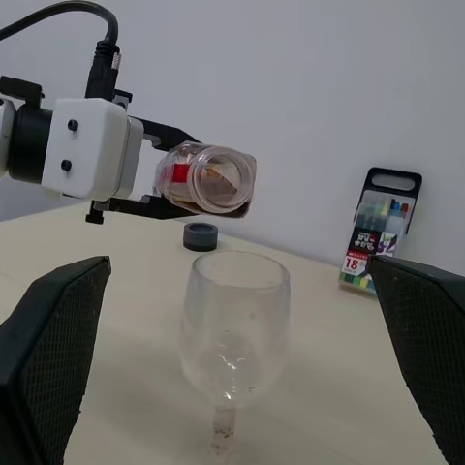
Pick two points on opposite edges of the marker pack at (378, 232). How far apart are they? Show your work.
Real size ≈ 18.8 cm
Opposite edges: (363, 288), (396, 170)
Size in pixels = √((396 − 363)² + (288 − 170)²) = 123 px
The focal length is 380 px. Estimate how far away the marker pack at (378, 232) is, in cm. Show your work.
Depth = focal length × real size ÷ size in pixels = 380 × 18.8 ÷ 123 = 58.1 cm
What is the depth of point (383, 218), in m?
0.566
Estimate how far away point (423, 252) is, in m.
0.583
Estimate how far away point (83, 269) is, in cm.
8.6
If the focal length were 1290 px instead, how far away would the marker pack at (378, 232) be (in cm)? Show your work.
Depth = focal length × real size ÷ size in pixels = 1290 × 18.8 ÷ 123 = 197.2 cm
